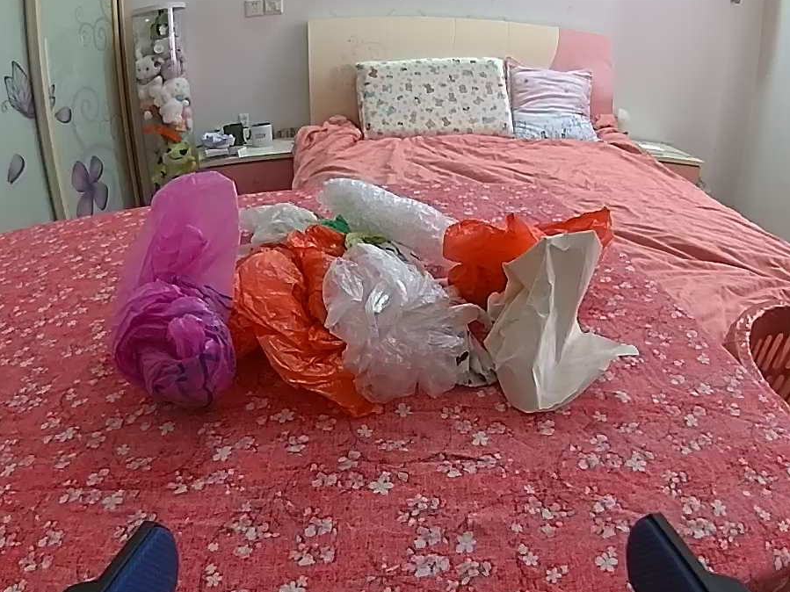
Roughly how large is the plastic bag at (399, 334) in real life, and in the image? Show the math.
Actual span ≈ 9.2 cm
Endpoints: (351, 247), (432, 395)
Span in the image = √((432 − 351)² + (395 − 247)²) = 169 px
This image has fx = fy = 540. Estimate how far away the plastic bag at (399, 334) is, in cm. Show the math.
Depth = focal length × actual span ÷ span in the image = 540 × 9.2 ÷ 169 = 29.4 cm
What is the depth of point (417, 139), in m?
2.12
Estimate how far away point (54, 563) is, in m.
0.20
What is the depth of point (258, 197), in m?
0.63
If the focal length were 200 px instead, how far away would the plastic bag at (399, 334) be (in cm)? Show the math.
Depth = focal length × actual span ÷ span in the image = 200 × 9.2 ÷ 169 = 10.9 cm
